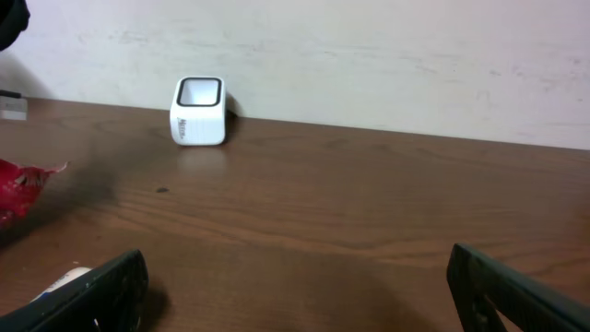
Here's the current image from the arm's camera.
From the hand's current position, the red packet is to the left.
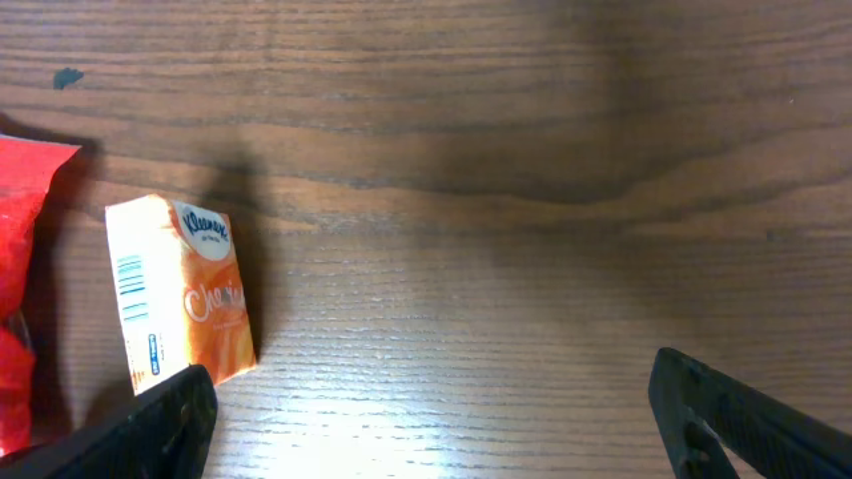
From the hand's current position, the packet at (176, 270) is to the left.
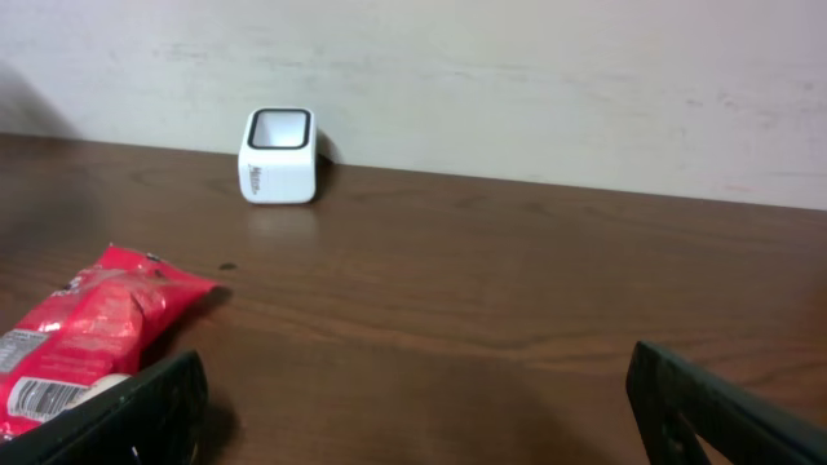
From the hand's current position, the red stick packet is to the left.
